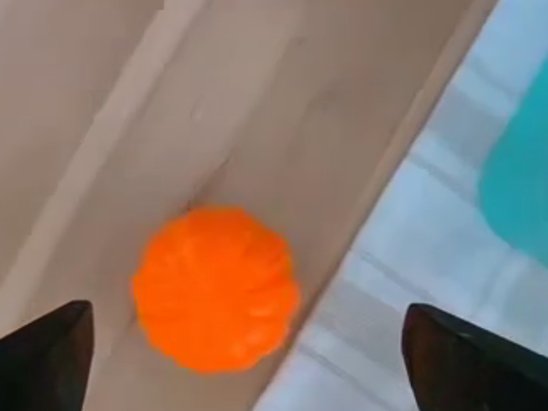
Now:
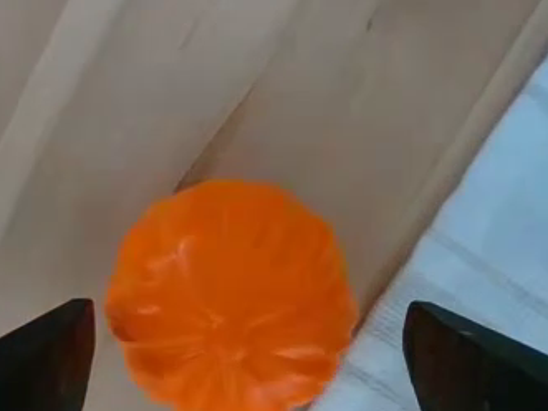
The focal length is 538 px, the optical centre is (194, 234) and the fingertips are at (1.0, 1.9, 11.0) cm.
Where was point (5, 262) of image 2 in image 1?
[59, 265]
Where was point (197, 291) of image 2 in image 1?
[197, 272]
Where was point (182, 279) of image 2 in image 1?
[187, 265]
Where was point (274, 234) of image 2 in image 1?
[246, 238]
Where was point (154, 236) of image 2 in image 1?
[169, 240]
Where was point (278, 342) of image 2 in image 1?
[249, 306]
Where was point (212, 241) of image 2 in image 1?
[206, 241]
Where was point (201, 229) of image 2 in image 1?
[199, 234]
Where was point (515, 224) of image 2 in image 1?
[409, 244]
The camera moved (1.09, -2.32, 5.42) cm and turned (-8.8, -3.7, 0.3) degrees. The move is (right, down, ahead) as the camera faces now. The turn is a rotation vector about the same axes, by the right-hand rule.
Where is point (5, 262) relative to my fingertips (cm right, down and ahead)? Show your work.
In image 1: (59, 265)
Lens distortion: small
Without the rotation = (59, 265) rotated by (8.8, 3.7, -0.3) degrees = (95, 183)
Parallax in x = 95 - 5 = 90 px
Pixels from centre = 95 - 194 = -99 px
Depth = (focal length * move right - pixels from centre * move ahead) / parallax = (538 * 1.09 - (-99) * 5.42) / 90 = (586.42 - (-536.58)) / 90 = 1123 / 90 = 12.5 cm
Right of the camera = (x - centre x) * depth / focal length = (5 - 194) * 12.5 / 538 = -4.4 cm
Down from the camera = (y - centre y) * depth / focal length = (262 - 234) * 12.5 / 538 = 0.7 cm
From the fingertips = (right, down, depth) - fingertips = (-4.4, 0.7, 12.5) - (1.0, 1.9, 11.0) = (-5.4, -1.2, 1.5) cm
Between the fingers? no
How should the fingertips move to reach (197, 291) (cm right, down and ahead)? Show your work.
In image 1: (197, 272)
Lens distortion: small
Without the rotation = (197, 272) rotated by (8.8, 3.7, -0.3) degrees = (232, 189)
Parallax in y = 189 - 291 = -102 px
Pixels from centre = 189 - 234 = -45 px
Depth = (focal length * move down - pixels from centre * move ahead) / parallax = (538 * (-2.32) - (-45) * 5.42) / (-102) = (-1248.16 - (-243.9)) / (-102) = -1004.26 / (-102) = 9.8 cm
Right of the camera = (x - centre x) * depth / focal length = (197 - 194) * 9.8 / 538 = 0.1 cm
Down from the camera = (y - centre y) * depth / focal length = (291 - 234) * 9.8 / 538 = 1.0 cm
From the fingertips = (right, down, depth) - fingertips = (0.1, 1.0, 9.8) - (1.0, 1.9, 11.0) = (-0.9, -0.9, -1.2) cm
Between the fingers? maybe
